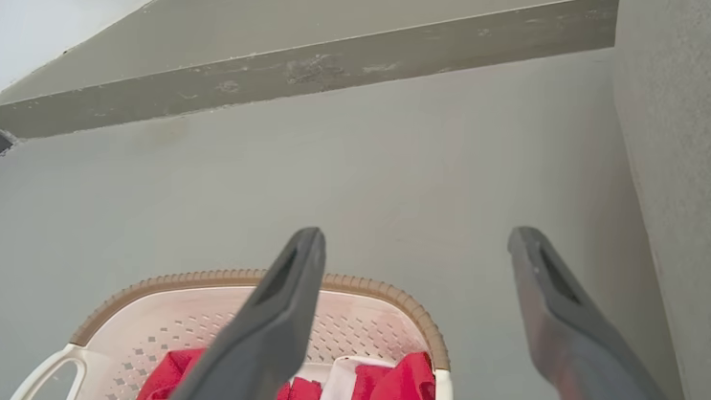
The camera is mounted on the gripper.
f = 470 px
How far does the point at column 294, row 346 lie from the point of view of this shot in cm? -> Its depth is about 8.7 centimetres.
At what distance from the camera does the point at column 647, row 322 appear in cm? -> The point at column 647, row 322 sits about 34.1 centimetres away.
From the camera, how far is the point at column 337, row 305 in cm? -> Estimated at 33.0 centimetres.
